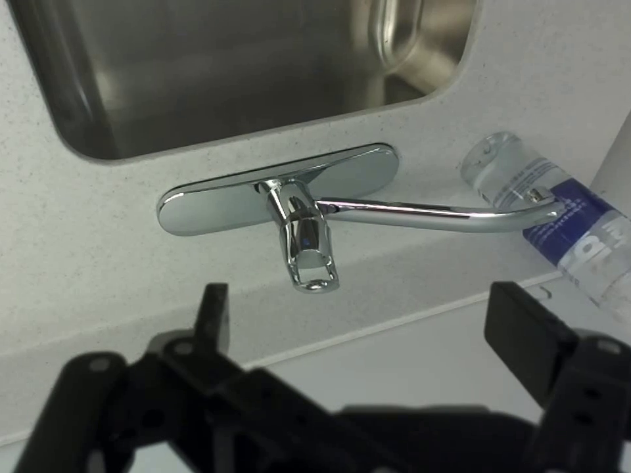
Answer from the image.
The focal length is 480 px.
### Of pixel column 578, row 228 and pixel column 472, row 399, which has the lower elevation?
It's pixel column 578, row 228.

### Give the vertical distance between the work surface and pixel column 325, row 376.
It's 13.2 centimeters up.

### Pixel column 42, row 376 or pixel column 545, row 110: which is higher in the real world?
Pixel column 42, row 376 is higher.

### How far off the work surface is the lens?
It's 37.6 centimeters up.

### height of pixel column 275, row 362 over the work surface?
Its height is 10.0 centimeters.

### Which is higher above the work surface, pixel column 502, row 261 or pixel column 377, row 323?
Pixel column 377, row 323 is higher.

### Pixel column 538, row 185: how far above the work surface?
Its height is 6.5 centimeters.

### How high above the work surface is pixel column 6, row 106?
It's 0.0 centimeters up.

